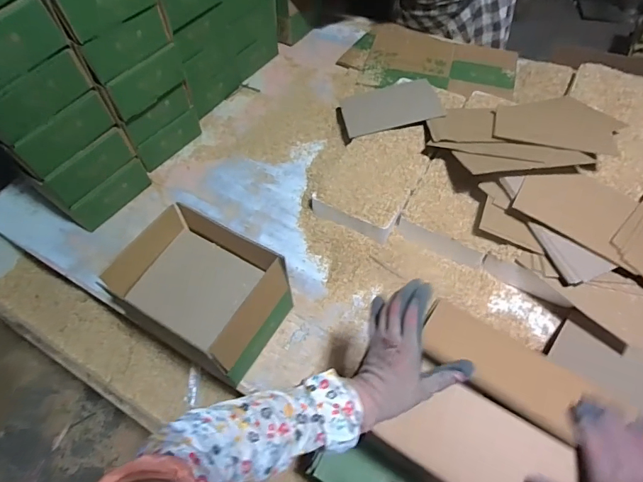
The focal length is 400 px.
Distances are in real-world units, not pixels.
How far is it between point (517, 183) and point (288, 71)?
75.3 cm

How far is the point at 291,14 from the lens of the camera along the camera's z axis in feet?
3.993

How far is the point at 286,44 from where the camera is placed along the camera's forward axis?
4.182 ft

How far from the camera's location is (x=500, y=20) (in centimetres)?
119.9

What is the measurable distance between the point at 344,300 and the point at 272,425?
438 mm

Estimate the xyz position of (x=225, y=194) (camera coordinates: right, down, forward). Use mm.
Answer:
(-231, -111, 957)

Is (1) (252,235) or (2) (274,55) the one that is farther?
(2) (274,55)

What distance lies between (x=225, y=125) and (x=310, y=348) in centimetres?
65.3

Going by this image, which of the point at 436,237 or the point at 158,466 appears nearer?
the point at 158,466

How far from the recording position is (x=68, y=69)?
2.304 feet

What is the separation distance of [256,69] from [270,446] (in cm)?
110.4

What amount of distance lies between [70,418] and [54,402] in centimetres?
7.5

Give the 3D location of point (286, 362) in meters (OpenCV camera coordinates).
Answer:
(-0.066, 0.225, 0.743)

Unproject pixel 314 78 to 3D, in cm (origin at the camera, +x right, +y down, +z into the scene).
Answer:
(-2.2, -48.3, 119.3)

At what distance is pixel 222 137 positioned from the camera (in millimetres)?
1057

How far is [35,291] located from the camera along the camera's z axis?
3.155ft

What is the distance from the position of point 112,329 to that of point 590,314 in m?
0.977

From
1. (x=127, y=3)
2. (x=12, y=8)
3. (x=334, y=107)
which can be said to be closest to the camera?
(x=12, y=8)

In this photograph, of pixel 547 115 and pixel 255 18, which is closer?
pixel 547 115

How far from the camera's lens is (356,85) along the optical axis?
1.156 m

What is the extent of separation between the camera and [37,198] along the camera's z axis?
3.019 ft

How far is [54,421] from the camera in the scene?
1.320 meters

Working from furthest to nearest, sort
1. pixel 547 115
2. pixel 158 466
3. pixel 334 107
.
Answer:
pixel 334 107 > pixel 547 115 > pixel 158 466
